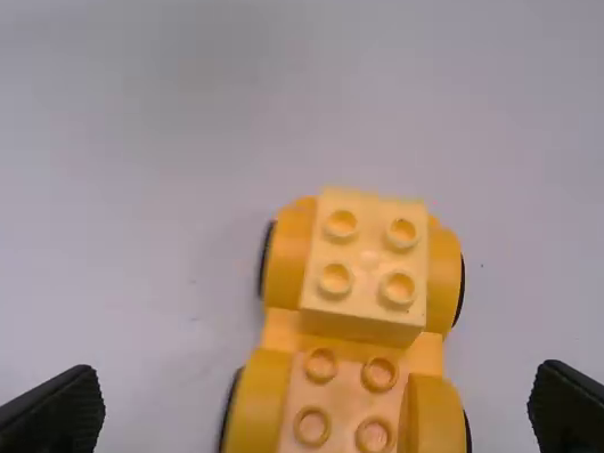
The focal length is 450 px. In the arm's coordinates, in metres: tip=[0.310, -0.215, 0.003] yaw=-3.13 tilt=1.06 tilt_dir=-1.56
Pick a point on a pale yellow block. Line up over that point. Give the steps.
Pale yellow block: at (365, 256)
Going straight down, the gripper lands at: (317, 409)
Gap right in the picture ~ 0.013 m
Gap up in the picture ~ 0.035 m
Picture right, in the arm's axes = (cos(yaw), sin(yaw)) = (cos(-3.13), sin(-3.13)) = (-1.000, -0.012)
Picture up, in the arm's axes = (-sin(yaw), cos(yaw)) = (0.012, -1.000)
Move = gap right * picture right + gap up * picture up = 0.013 * (-1.000, -0.012) + 0.035 * (0.012, -1.000) = (-0.013, -0.035) m
Target = tip + move = (0.310, -0.215) + (-0.013, -0.035) = (0.297, -0.250) m
Length of the move = sqrt((-0.013)**2 + (-0.035)**2) = 0.037 m
Already lined up (within 0.02 m)? 0.037 >= 0.02, so no
